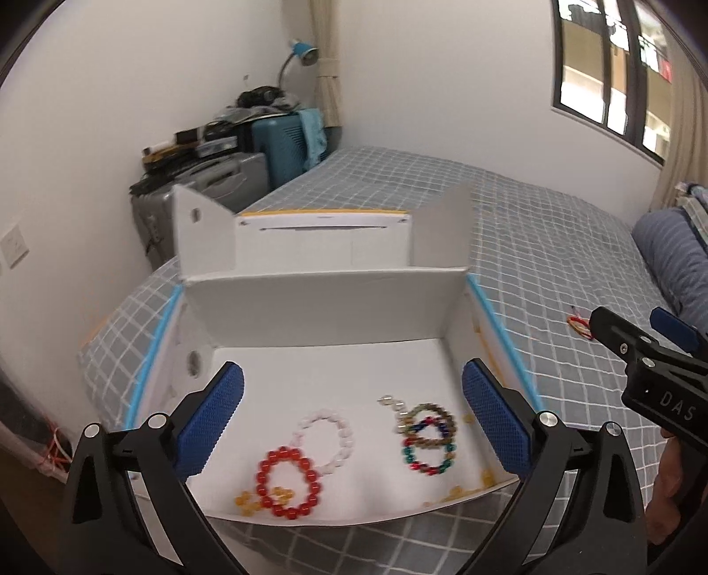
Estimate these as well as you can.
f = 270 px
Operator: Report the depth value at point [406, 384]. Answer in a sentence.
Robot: Its depth is about 31.8 cm.
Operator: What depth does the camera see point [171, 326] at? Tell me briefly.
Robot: 23.2 cm, roughly.
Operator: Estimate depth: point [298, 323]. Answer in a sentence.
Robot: The camera is 32.7 cm from point [298, 323].
